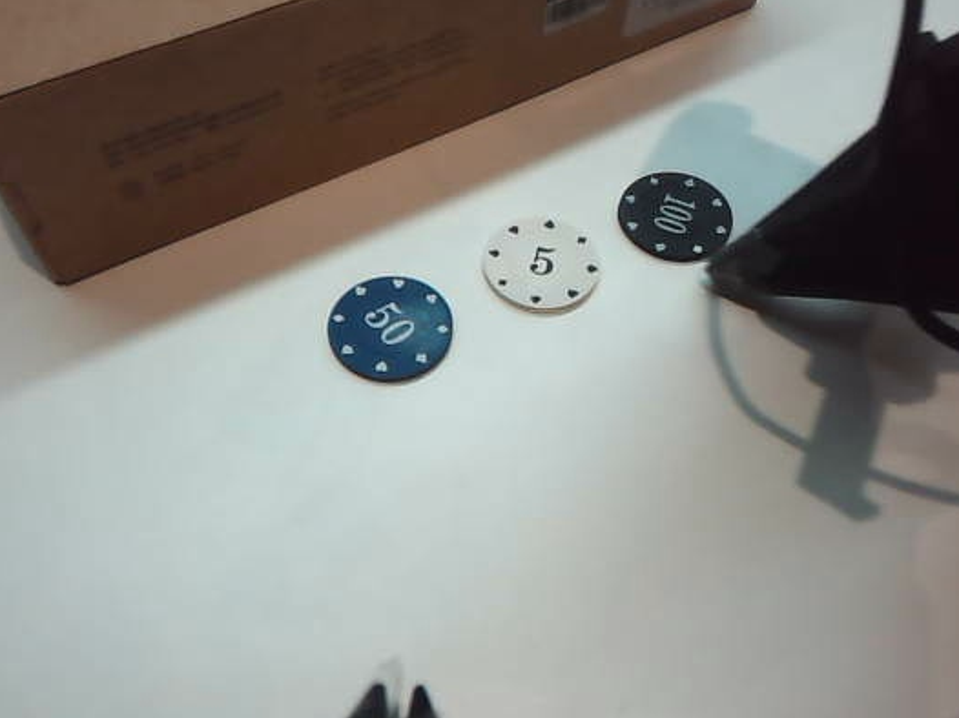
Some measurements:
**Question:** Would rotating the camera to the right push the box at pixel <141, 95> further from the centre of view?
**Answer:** yes

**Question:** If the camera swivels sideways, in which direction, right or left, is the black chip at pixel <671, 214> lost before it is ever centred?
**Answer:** left

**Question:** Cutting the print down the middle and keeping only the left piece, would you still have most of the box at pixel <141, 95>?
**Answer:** yes

